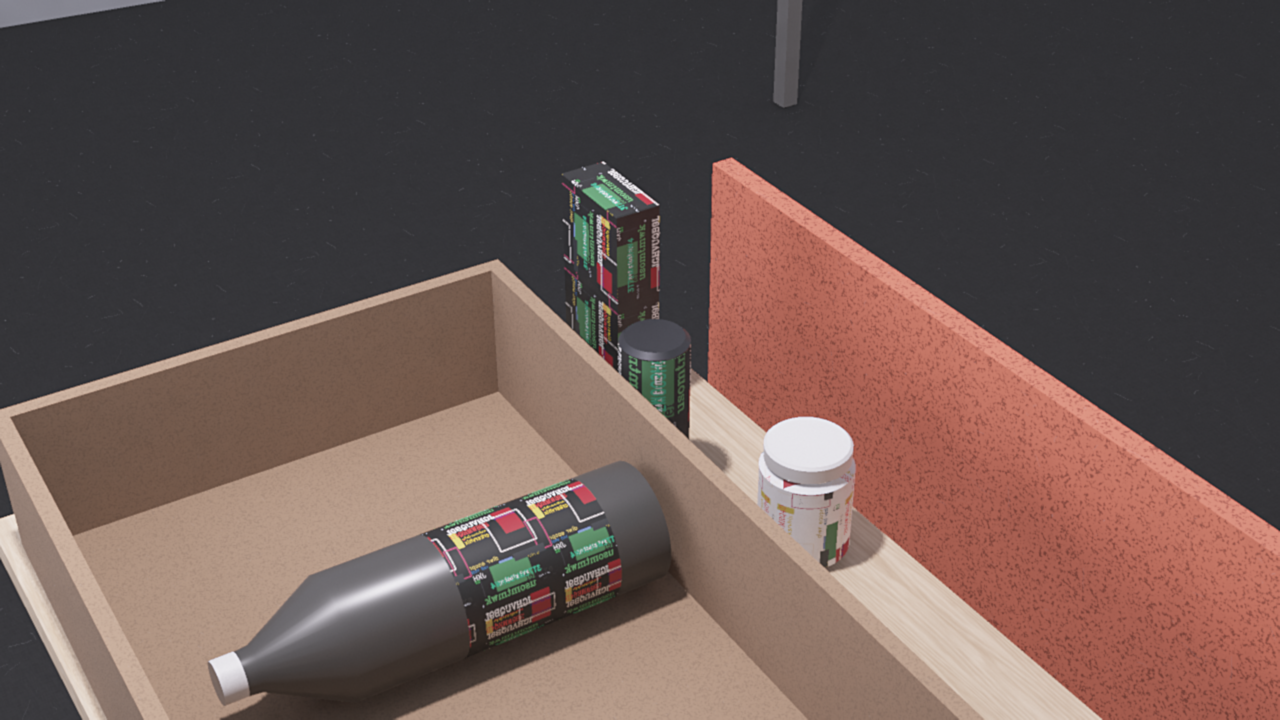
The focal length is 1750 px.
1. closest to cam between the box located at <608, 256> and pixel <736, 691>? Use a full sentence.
Between the box located at <608, 256> and pixel <736, 691>, the one closer to the camera is pixel <736, 691>.
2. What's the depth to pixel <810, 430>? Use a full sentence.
From the lens, pixel <810, 430> is about 4.1 ft away.
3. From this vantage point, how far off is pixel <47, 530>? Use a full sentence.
In camera coordinates, pixel <47, 530> has a depth of 3.6 ft.
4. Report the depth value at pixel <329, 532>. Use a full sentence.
From the lens, pixel <329, 532> is about 4.2 ft away.
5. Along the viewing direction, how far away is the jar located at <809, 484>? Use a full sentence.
Measured from the camera, the jar located at <809, 484> is 4.0 ft away.
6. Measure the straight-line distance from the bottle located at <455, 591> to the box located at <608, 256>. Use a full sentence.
The distance from the bottle located at <455, 591> to the box located at <608, 256> is 1.1 ft.
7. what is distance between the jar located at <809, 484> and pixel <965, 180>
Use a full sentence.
Measured in 3D, the distance from the jar located at <809, 484> to pixel <965, 180> is 6.6 ft.
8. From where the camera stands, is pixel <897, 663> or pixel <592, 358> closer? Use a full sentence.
Out of pixel <897, 663> and pixel <592, 358>, closest to the camera is pixel <897, 663>.
